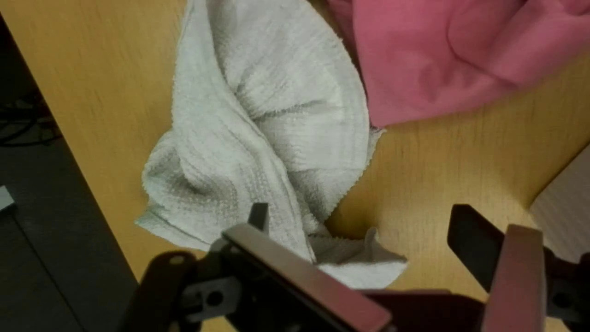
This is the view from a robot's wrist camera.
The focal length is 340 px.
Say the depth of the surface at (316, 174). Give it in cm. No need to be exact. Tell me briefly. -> Depth: 24 cm.
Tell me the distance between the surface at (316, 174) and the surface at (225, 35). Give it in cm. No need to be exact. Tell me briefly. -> Roughly 11 cm.
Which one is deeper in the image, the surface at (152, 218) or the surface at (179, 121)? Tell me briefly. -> Looks like the surface at (152, 218).
